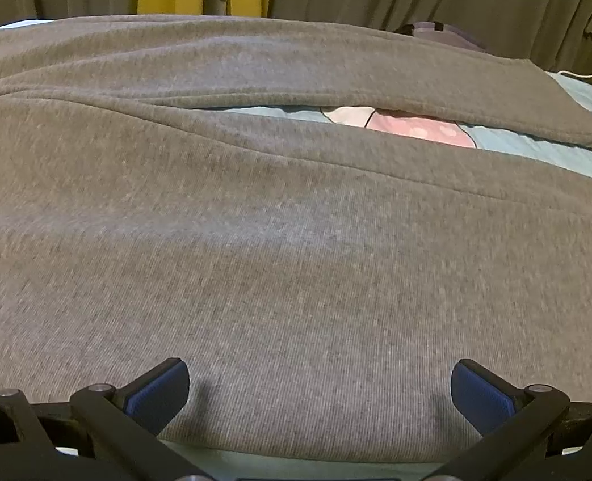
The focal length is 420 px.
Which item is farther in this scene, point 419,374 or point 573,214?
point 573,214

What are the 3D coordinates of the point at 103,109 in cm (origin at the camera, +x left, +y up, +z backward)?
(12.3, 8.4, -24.4)

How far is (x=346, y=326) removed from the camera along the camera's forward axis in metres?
0.192

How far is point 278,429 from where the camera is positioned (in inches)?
6.07

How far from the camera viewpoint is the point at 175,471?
6.0 centimetres

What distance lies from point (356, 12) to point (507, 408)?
118.1cm

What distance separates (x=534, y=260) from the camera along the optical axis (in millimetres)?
245

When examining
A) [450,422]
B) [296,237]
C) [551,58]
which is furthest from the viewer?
[551,58]

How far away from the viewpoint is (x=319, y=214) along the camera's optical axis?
23.9 cm

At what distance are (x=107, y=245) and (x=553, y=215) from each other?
0.295 meters

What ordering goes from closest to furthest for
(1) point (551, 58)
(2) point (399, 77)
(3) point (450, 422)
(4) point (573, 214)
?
1. (3) point (450, 422)
2. (4) point (573, 214)
3. (2) point (399, 77)
4. (1) point (551, 58)

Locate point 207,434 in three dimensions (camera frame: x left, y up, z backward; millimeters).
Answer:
(35, -75, -152)

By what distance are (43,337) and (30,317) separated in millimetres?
15

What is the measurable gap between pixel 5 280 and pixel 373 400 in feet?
0.616

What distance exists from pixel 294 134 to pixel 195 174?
0.071 metres

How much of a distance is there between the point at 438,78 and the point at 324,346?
337 mm

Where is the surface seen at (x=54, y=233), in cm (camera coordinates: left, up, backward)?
(12.9, 0.5, -20.3)

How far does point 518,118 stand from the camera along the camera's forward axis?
364 mm

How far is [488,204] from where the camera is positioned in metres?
0.272

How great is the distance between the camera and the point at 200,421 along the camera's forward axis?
15.3 centimetres

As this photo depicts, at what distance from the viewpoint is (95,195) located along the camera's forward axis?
8.88 inches

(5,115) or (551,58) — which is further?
(551,58)

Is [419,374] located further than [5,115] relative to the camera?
No
